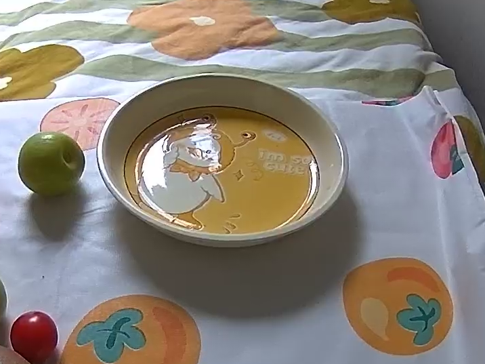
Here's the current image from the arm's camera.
the round green fruit at [51, 160] - width	54 mm
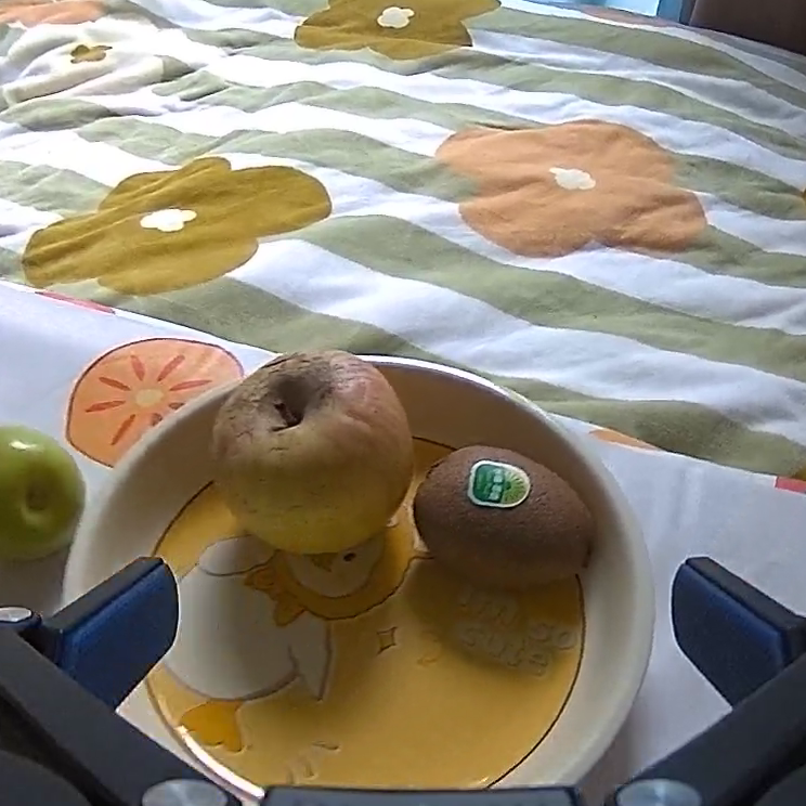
the apple at [313, 445] - width	68 mm
